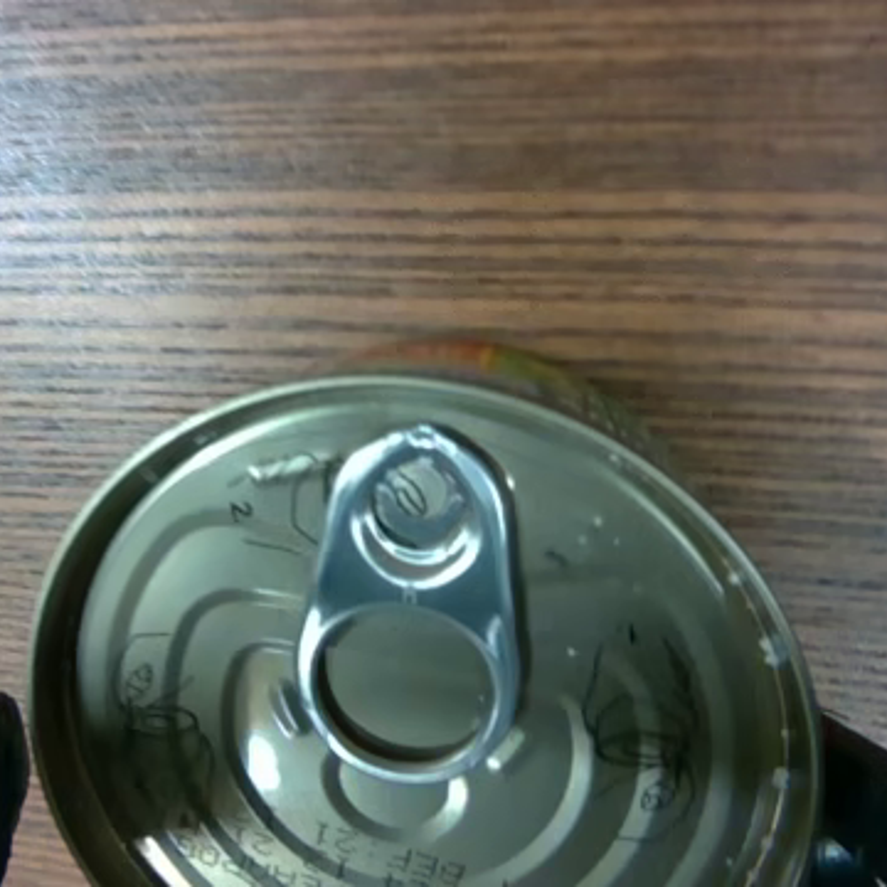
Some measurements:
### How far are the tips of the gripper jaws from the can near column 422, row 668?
25 millimetres

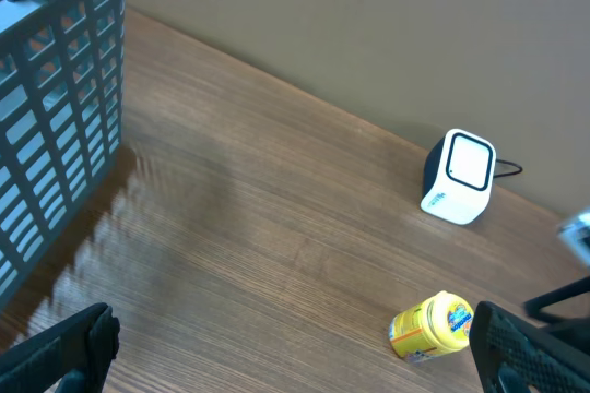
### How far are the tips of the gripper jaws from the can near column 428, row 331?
310 millimetres

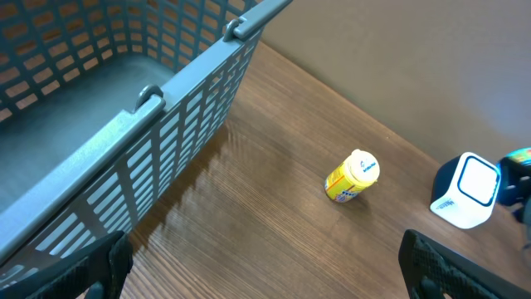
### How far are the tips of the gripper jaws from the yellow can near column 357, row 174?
348 millimetres

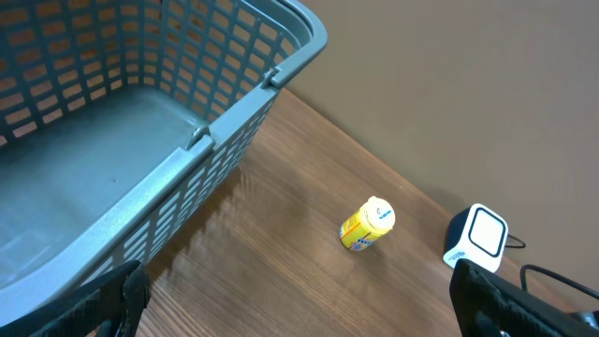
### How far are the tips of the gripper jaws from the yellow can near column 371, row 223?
390 millimetres

